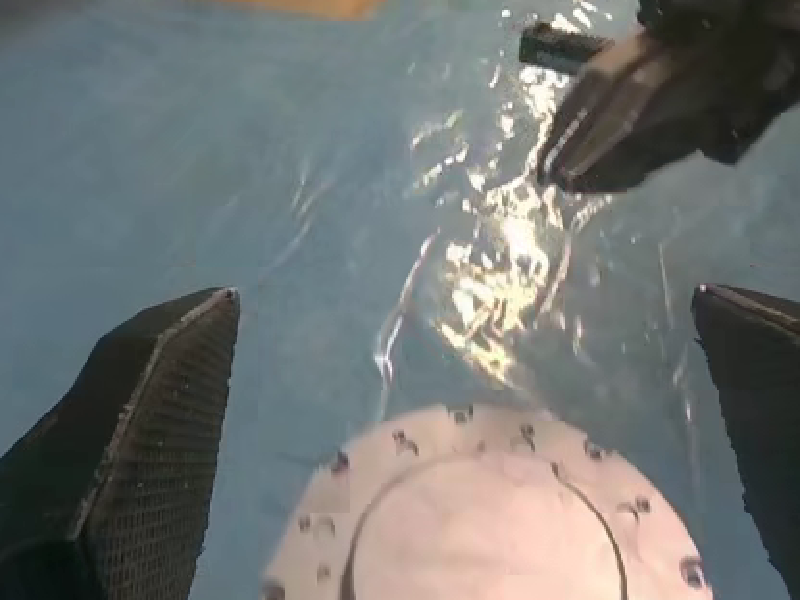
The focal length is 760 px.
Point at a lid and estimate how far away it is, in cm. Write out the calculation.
Location: (477, 564)
Edges: (274, 550), (699, 550)
Size in pixels = 699 − 274 = 425 px
Actual size ≈ 9.1 cm
Distance from the camera = focal length × actual size / size in pixels = 760 × 9.1 / 425 = 16.3 cm
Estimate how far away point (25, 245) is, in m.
0.316
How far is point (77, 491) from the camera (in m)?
0.061
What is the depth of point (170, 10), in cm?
59.0
